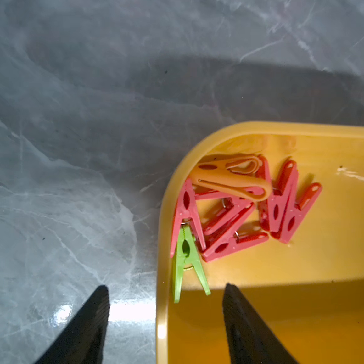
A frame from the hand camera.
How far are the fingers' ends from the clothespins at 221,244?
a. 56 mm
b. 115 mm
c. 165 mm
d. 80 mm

d. 80 mm

